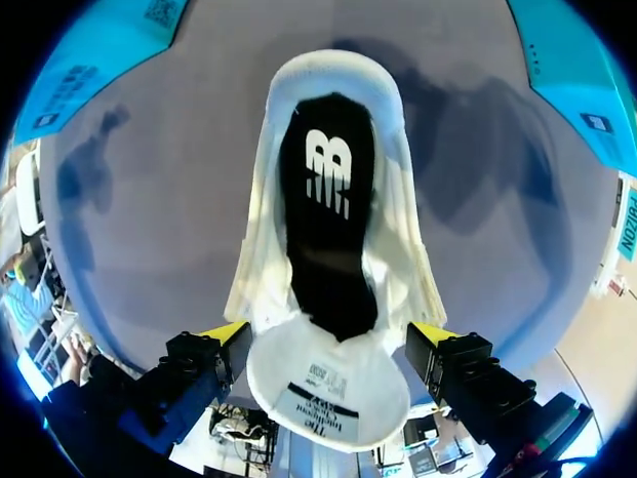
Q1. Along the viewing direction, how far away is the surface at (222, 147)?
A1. 0.164 m

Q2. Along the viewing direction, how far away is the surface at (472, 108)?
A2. 0.138 m

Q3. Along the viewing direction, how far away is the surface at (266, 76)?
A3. 0.139 m

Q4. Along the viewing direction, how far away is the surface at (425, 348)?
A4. 0.079 m

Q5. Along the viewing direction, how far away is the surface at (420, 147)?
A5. 0.160 m

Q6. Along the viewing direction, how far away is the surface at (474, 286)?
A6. 0.217 m

